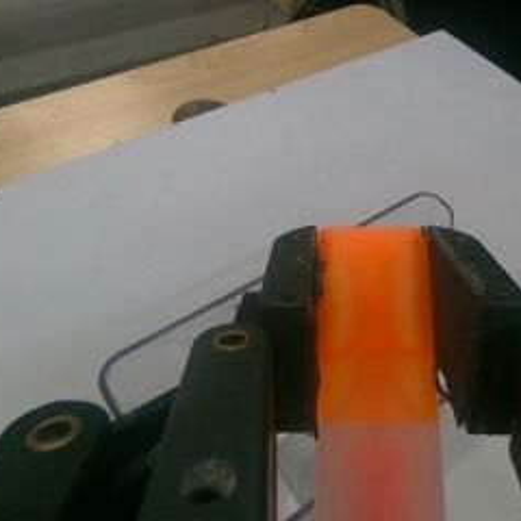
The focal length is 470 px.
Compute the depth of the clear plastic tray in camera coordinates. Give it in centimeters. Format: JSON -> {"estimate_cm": 22.8}
